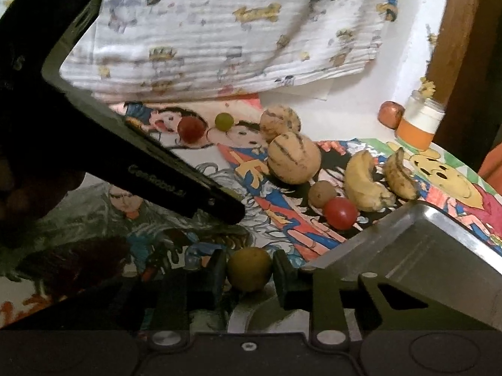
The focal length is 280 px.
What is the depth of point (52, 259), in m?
0.146
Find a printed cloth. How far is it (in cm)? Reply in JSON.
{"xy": [203, 12], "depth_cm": 30.6}
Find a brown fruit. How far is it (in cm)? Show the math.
Pixel: (322, 192)
Edges: (309, 203), (331, 184)
Span in the image = √((331 - 309)² + (203 - 184)²) = 29 px
True span ≈ 2.8 cm
Distance = focal length · true span / span in the image = 280 · 2.8 / 29 = 27.0 cm
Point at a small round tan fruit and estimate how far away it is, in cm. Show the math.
Pixel: (249, 265)
Edges: (249, 247), (249, 292)
Span in the image = 292 - 247 = 45 px
True span ≈ 2.2 cm
Distance = focal length · true span / span in the image = 280 · 2.2 / 45 = 13.7 cm
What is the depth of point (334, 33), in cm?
40.4
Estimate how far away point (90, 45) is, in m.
0.271
